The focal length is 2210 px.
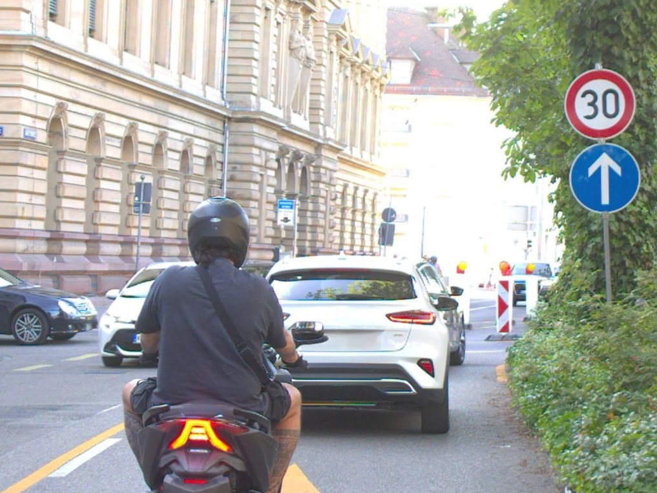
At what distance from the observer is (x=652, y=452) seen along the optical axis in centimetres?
1298

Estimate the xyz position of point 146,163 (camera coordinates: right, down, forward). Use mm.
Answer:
(-4616, -2087, 56225)

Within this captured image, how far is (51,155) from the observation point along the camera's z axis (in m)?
46.5

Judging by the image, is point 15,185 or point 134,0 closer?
point 15,185

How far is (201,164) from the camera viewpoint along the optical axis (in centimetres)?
6297

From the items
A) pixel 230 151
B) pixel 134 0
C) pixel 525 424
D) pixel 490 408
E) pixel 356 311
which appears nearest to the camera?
pixel 356 311

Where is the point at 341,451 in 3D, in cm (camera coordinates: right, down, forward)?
(10, 154, 1676)

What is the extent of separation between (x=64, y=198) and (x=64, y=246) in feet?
3.40

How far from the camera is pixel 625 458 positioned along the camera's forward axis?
483 inches

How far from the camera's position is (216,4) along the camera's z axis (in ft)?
207

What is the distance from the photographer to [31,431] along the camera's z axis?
61.0ft

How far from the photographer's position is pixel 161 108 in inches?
2212

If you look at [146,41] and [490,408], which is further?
[146,41]

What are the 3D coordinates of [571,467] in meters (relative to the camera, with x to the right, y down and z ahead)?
(1.68, 1.52, 15.36)

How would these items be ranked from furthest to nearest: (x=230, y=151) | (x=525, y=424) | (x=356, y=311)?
1. (x=230, y=151)
2. (x=525, y=424)
3. (x=356, y=311)

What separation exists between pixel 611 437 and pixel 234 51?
5317 centimetres

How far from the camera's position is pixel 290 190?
232 ft

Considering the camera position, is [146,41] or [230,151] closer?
[146,41]

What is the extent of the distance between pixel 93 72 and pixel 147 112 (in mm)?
5221

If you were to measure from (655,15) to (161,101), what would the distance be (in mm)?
36933

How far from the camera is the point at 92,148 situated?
49.8m

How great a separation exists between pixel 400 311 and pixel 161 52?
39369 mm

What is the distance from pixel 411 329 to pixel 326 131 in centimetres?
5952
